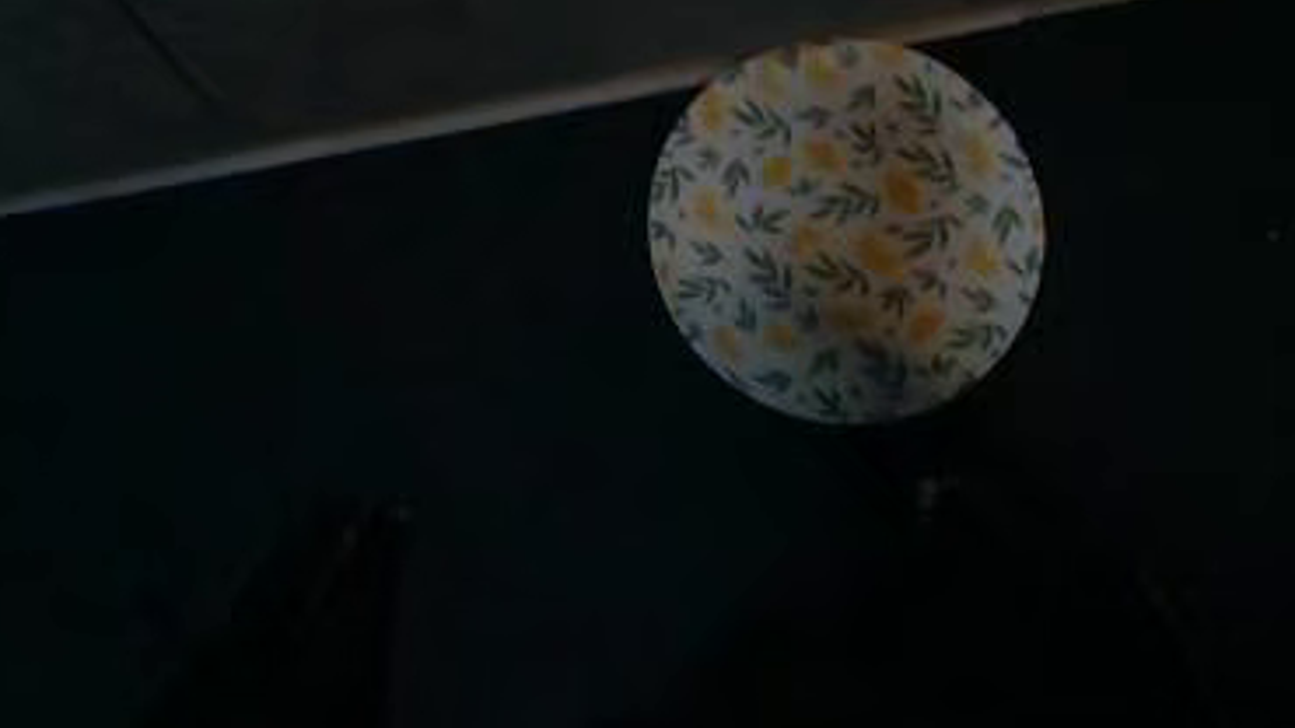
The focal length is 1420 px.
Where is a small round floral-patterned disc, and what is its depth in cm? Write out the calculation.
Location: (852, 236)
Edge pixels: (649, 234), (1044, 234)
Size in pixels = 1044 − 649 = 395 px
Real size ≈ 19.1 cm
Depth = focal length × real size / size in pixels = 1420 × 19.1 / 395 = 68.7 cm
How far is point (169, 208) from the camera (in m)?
0.691
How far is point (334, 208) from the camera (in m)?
0.690
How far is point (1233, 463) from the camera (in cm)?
67.1
